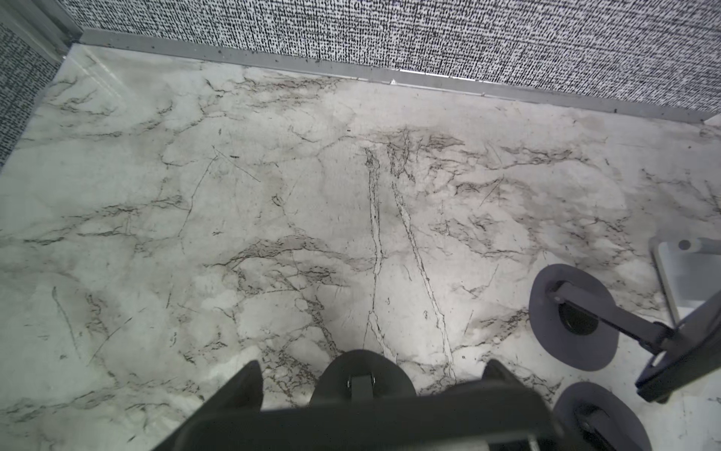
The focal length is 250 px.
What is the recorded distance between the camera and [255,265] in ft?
0.724

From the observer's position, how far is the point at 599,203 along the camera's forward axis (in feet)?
0.865

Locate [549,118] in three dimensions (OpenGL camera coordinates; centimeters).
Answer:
(20.6, 12.3, -29.2)

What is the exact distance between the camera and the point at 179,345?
0.199 m

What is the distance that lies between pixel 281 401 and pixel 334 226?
138 millimetres

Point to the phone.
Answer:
(351,426)

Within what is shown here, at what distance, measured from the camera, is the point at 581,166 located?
27.5cm

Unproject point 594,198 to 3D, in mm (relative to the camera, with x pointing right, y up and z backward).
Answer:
(235, 33, -265)

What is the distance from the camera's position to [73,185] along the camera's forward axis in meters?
0.229

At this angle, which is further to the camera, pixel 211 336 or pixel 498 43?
pixel 498 43

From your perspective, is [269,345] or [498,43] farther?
[498,43]

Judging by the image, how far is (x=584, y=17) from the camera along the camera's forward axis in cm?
26.2

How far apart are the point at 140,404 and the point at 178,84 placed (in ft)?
0.918

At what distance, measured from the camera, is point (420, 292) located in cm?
22.4

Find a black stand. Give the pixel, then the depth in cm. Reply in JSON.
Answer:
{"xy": [339, 375], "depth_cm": 19.9}

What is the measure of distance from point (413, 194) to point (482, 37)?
0.638ft

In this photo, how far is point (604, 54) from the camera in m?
0.291

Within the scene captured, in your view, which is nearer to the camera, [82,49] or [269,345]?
[269,345]

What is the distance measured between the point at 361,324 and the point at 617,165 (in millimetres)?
322
